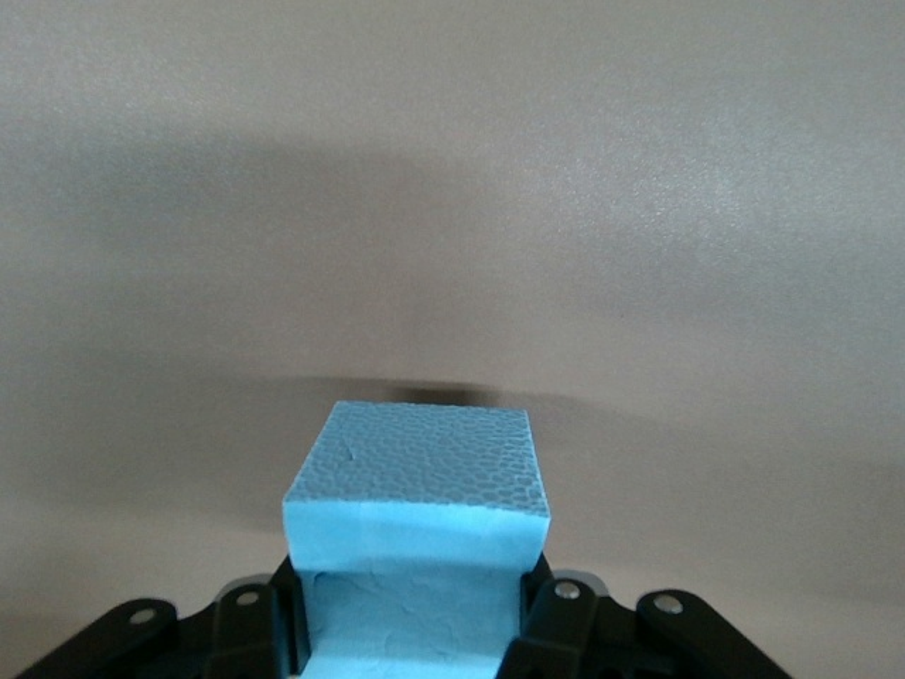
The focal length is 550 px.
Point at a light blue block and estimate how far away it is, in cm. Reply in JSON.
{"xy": [416, 512], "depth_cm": 11.8}
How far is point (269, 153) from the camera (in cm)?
17.6
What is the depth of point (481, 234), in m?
0.183
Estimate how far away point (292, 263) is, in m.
0.185
